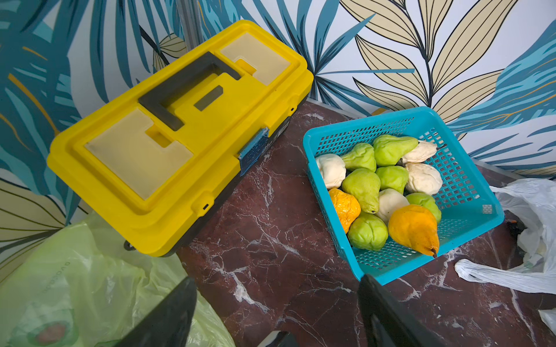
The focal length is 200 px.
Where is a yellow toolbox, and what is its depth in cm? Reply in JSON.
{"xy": [180, 135], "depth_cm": 23.6}
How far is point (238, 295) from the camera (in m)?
0.337
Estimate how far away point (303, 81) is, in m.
0.341
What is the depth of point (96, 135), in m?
0.218
